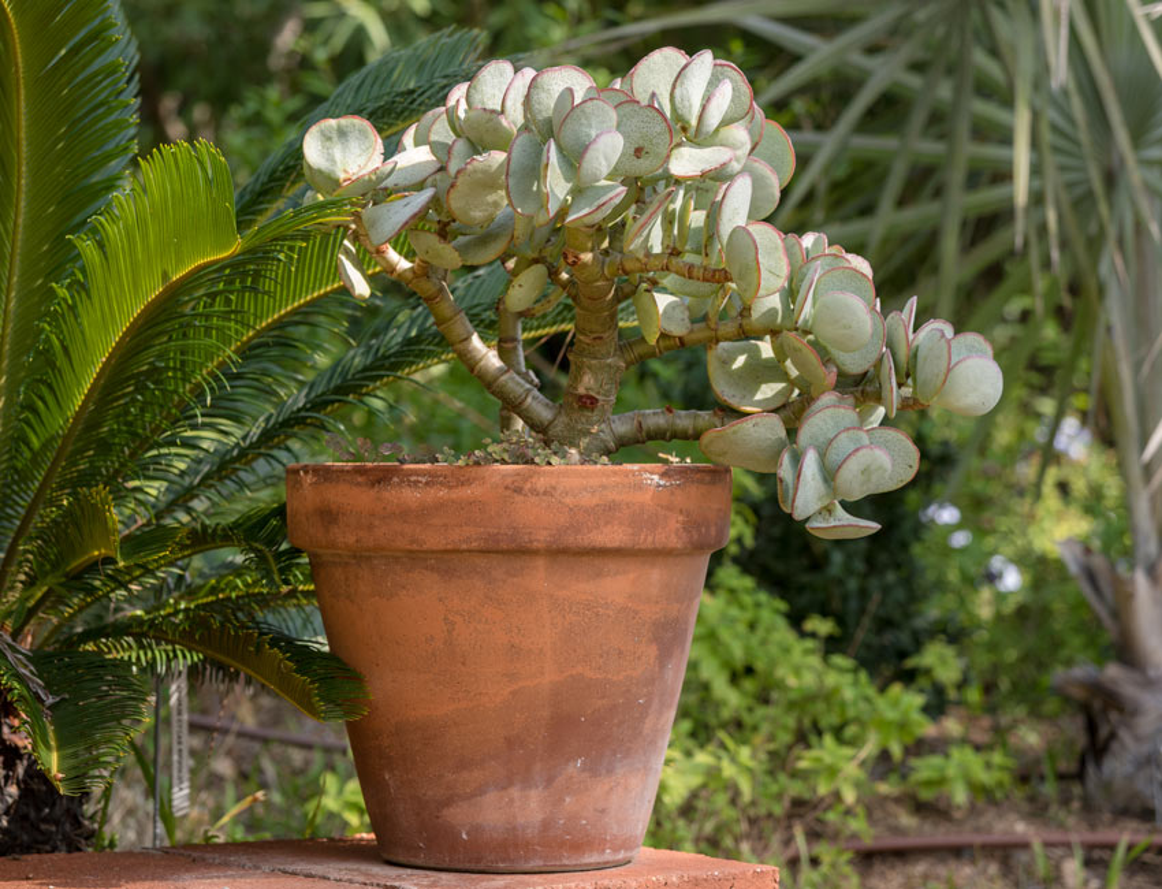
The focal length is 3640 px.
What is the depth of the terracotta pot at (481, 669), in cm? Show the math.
Opposite edges: (289, 533), (729, 533)
Physical span ≈ 28.8 cm
Span in pixels = 729 - 289 = 440 px
Depth = focal length · physical span / span in pixels = 3640 · 28.8 / 440 = 238.3 cm
